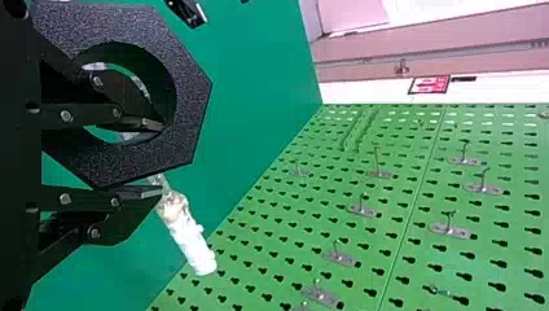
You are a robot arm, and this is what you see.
- Compute the norm of the vector from the surface at column 508, row 157 to the surface at column 313, row 114. I need it in cm.
- 70.4 cm
- Tell me how far into the scene the surface at column 508, row 157 sits, measured from the camera. I need it in cm.
- 72.8 cm
- From where this photo was taken, how far away is the surface at column 333, row 219? I need it in cm.
- 74.9 cm
- Depth estimate for the surface at column 446, row 290, please. I need it in cm.
- 52.1 cm
- What's farther from the viewpoint: the surface at column 250, row 184 or the surface at column 313, row 114?
- The surface at column 313, row 114
